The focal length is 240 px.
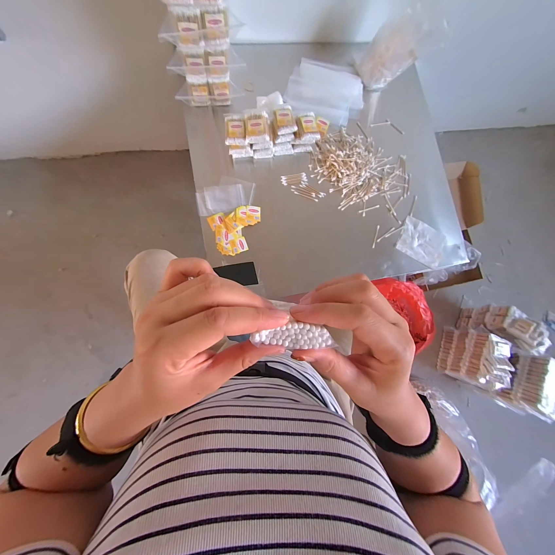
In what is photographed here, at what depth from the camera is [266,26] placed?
675mm

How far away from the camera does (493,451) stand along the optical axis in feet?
3.48

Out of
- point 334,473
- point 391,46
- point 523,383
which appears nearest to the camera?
point 334,473

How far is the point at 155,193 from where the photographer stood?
1.07m

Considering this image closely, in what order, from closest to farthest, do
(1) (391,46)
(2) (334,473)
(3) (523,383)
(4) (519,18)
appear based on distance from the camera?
(2) (334,473) < (1) (391,46) < (3) (523,383) < (4) (519,18)

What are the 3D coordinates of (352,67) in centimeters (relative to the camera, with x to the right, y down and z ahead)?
(23.5, -66.1, 74.0)

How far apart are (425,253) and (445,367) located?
0.68 meters

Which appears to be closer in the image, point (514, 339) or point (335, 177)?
point (335, 177)

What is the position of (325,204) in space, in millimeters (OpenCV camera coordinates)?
(140, -213, 684)

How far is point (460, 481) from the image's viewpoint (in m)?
0.26

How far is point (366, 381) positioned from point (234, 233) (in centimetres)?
53.1

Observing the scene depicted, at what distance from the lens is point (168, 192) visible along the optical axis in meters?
1.07

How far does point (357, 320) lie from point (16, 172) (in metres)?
1.50

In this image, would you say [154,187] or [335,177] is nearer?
[335,177]

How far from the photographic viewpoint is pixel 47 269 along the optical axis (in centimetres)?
96.1

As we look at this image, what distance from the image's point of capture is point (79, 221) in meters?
0.99

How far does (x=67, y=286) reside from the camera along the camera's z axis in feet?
3.21

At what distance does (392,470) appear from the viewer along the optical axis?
28.0cm

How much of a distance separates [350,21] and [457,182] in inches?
34.15

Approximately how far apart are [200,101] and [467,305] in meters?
1.40

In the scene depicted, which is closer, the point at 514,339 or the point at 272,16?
the point at 272,16

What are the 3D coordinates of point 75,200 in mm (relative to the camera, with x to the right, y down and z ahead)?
(-846, -324, 987)

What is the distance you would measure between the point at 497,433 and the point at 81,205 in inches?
80.30
